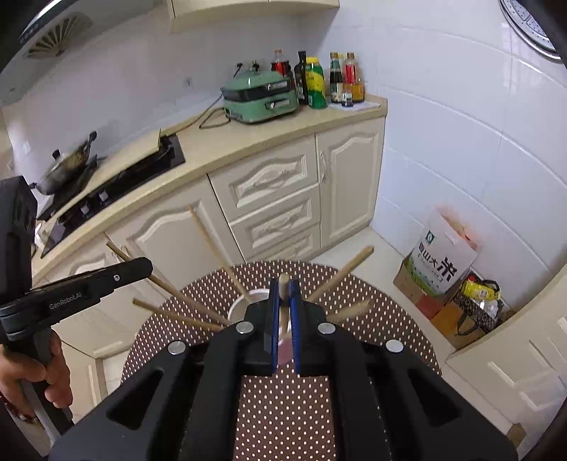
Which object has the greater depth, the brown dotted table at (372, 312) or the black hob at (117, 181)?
the black hob
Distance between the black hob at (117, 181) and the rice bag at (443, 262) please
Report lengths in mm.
~1305 mm
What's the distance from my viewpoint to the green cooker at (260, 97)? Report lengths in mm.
~681 mm
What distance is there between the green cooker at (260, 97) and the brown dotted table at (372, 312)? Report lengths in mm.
~749 mm
